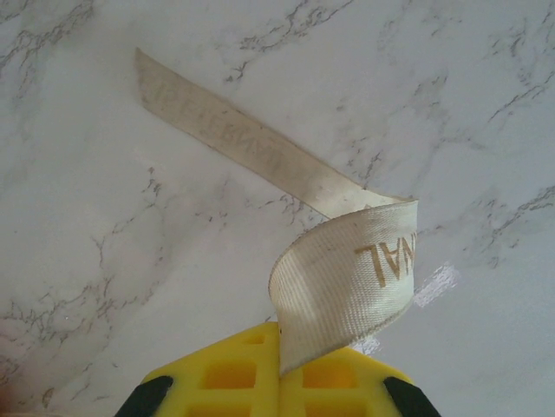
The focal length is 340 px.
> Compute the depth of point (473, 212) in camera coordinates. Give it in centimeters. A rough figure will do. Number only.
19
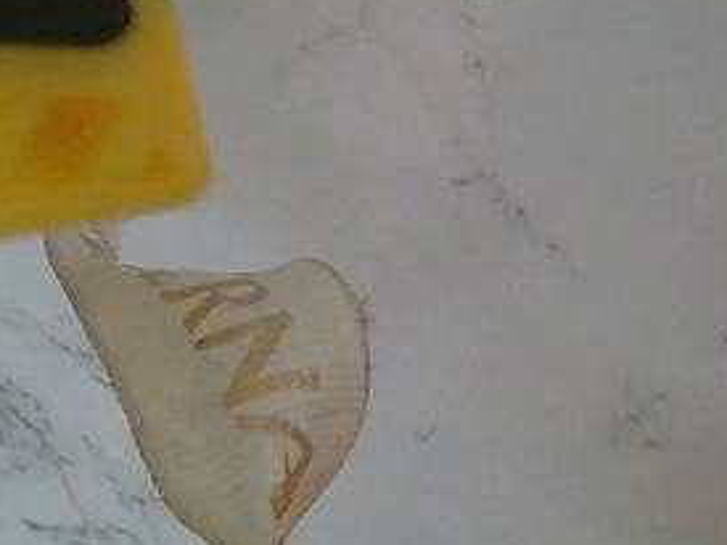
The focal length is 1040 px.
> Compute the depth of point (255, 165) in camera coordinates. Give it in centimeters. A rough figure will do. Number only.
22
